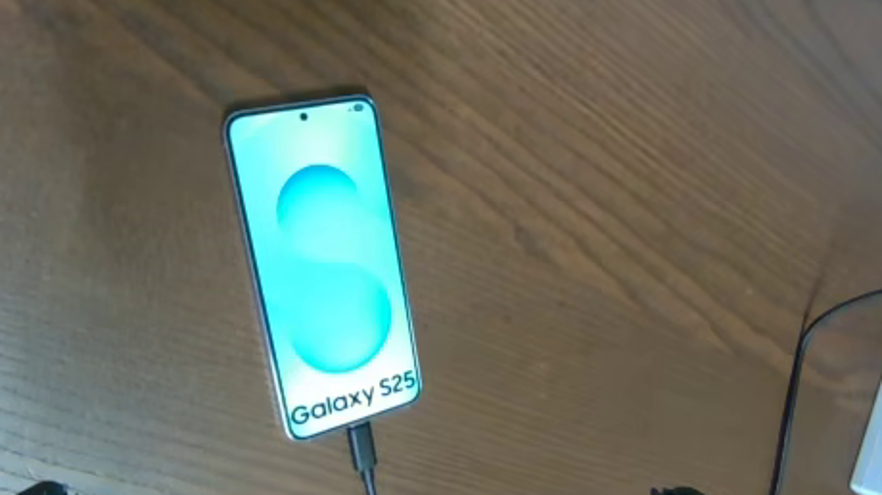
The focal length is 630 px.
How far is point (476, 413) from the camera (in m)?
0.332
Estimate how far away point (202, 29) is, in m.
0.250
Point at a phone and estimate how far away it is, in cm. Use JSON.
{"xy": [307, 165], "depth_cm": 26.7}
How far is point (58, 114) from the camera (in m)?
0.231
